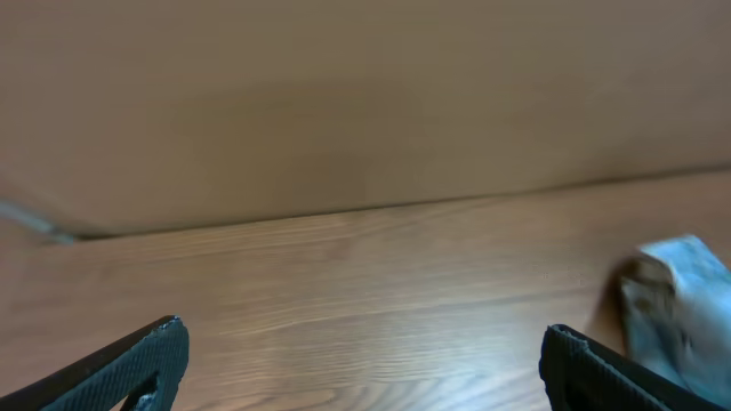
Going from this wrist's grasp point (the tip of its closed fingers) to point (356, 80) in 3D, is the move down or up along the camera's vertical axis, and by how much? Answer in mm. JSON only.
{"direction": "up", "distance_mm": 153}

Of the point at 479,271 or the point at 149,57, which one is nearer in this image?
the point at 149,57

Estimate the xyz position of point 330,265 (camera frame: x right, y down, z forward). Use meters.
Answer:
(-0.053, 0.087, 0.548)

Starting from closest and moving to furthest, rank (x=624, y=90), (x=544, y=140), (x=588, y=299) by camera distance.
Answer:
(x=624, y=90), (x=544, y=140), (x=588, y=299)

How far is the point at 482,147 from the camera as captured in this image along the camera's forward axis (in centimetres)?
46.8

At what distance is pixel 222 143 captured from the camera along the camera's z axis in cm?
42.2

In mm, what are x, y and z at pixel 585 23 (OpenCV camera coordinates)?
(186, -156, 313)

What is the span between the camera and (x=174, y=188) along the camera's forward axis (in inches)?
19.64

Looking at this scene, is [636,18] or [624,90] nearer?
[636,18]

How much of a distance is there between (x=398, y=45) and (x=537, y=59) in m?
0.136

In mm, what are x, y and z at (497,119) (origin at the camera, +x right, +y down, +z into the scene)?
(148, -99, 418)

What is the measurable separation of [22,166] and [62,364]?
0.267 meters

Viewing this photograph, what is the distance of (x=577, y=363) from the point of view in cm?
7.9

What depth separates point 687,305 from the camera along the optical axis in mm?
445

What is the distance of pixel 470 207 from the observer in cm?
58.7

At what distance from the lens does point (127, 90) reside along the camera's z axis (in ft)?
1.118

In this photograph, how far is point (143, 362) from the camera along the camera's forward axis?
0.077m

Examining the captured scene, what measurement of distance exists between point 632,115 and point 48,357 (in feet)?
2.668

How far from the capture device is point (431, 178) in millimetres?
526

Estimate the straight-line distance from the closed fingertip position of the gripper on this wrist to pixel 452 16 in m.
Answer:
0.283

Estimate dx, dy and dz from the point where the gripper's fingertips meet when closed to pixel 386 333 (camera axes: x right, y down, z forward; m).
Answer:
(0.027, 0.135, 0.397)

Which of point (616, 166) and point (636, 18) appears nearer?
point (636, 18)

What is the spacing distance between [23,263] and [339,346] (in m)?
0.513

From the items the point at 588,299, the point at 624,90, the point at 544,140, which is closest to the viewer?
the point at 624,90

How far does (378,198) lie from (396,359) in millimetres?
228

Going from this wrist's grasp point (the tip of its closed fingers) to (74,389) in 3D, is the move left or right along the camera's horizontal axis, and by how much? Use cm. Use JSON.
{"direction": "left", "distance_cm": 4.7}

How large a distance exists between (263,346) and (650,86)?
552mm
